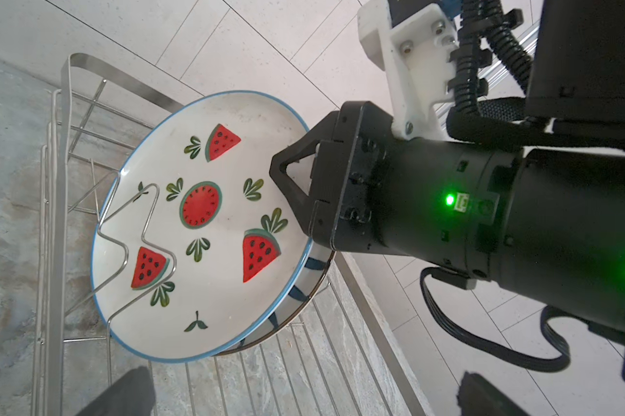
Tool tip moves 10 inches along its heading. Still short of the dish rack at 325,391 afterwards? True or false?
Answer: false
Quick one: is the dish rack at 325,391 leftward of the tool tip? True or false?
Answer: false
